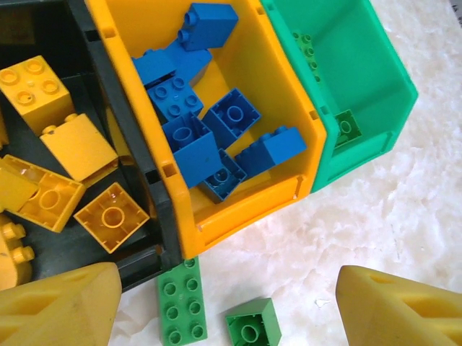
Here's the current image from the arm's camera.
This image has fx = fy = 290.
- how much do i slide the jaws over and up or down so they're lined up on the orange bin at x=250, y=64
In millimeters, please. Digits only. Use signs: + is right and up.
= 18, 52
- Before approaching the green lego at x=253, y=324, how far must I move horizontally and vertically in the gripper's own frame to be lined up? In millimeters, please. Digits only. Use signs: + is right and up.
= 19, -126
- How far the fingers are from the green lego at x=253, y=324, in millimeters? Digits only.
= 148
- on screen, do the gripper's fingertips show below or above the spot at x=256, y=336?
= above
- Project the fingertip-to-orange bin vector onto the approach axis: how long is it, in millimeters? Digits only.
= 181
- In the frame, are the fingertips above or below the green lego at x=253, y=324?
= above
